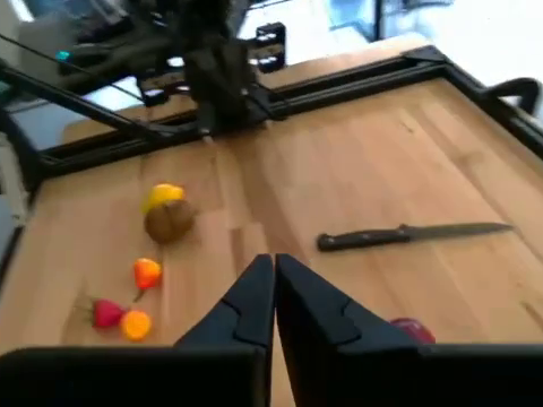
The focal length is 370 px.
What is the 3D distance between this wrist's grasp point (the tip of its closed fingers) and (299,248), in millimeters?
340

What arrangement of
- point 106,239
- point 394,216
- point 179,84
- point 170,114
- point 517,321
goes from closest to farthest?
point 517,321, point 179,84, point 394,216, point 106,239, point 170,114

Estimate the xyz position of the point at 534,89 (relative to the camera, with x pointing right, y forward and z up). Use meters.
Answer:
(0.371, 0.544, 0.161)

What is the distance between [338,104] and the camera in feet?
2.10

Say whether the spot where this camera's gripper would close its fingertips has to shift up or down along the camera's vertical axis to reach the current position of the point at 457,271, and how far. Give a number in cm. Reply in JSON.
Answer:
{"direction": "down", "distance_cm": 5.3}

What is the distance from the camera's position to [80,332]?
40.5cm

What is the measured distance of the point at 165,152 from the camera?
24.59 inches

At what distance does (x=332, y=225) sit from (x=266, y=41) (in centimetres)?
23.6

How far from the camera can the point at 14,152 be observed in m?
0.57

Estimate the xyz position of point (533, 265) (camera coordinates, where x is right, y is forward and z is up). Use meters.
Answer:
(0.266, 0.391, -0.063)

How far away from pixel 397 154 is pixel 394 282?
0.21 metres

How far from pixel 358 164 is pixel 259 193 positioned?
14.6 cm

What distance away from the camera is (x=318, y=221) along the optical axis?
471 mm

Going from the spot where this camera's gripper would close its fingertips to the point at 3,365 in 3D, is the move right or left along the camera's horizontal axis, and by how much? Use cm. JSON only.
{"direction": "left", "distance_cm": 2.7}

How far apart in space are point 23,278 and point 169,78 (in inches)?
13.29

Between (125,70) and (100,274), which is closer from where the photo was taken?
(100,274)

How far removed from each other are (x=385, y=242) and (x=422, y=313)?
0.293ft

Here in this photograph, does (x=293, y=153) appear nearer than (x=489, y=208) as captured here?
No

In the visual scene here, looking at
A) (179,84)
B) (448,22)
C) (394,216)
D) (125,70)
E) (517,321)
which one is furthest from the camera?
(448,22)

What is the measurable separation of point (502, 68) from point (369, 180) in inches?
84.49

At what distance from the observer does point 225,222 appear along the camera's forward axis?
19.36 inches

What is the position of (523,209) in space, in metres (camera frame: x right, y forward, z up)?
(0.287, 0.439, -0.007)

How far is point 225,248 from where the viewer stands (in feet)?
1.51

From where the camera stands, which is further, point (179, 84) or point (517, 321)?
point (179, 84)

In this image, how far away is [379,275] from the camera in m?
0.41

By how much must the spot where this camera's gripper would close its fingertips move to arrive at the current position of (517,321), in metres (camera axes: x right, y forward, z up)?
(0.225, 0.245, -0.091)

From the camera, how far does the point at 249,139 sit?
0.61 meters
